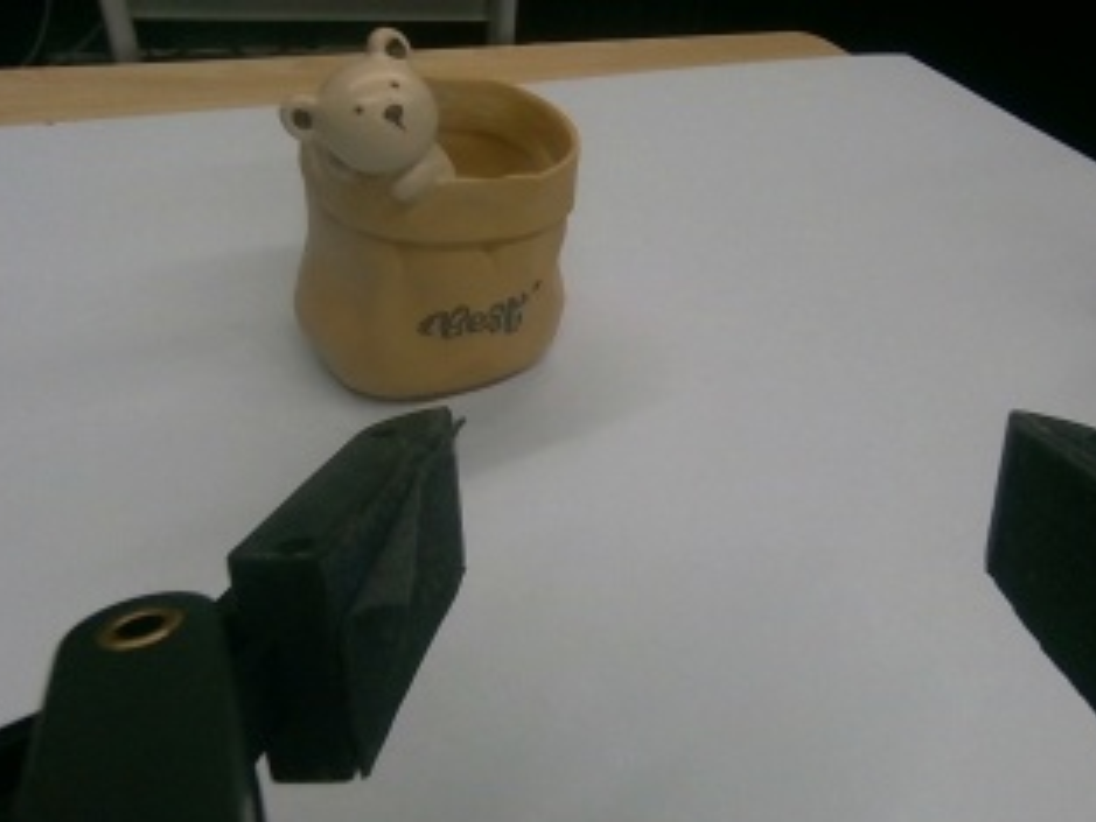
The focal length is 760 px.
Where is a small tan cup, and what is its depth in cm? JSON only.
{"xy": [432, 281], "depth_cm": 21.4}
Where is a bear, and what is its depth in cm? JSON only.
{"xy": [369, 117], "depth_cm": 17.5}
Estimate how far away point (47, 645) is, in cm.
16.8
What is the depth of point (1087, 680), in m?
0.082
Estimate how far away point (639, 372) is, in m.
0.279
